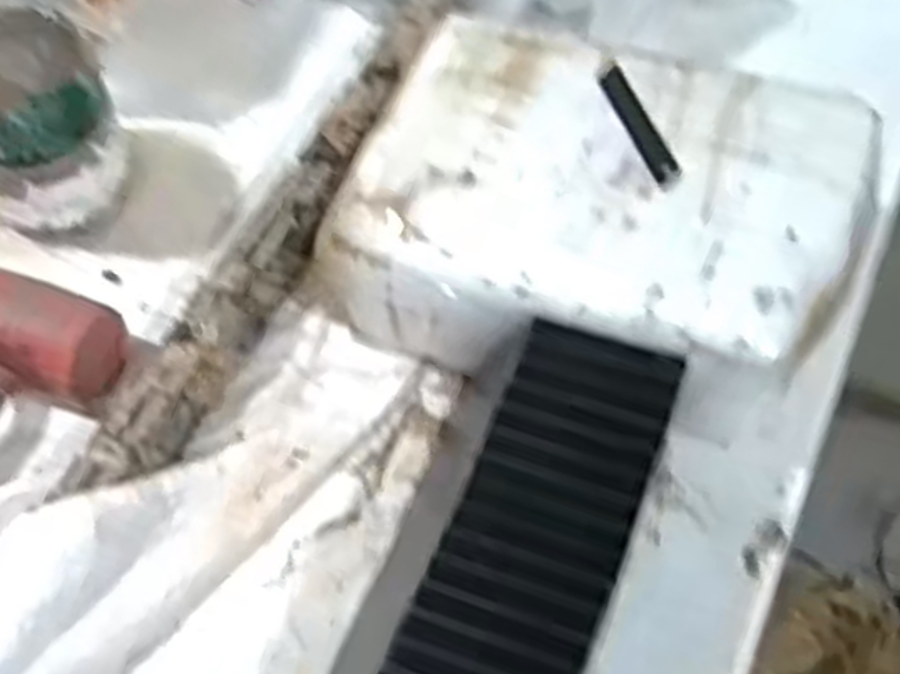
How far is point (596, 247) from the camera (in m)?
0.623
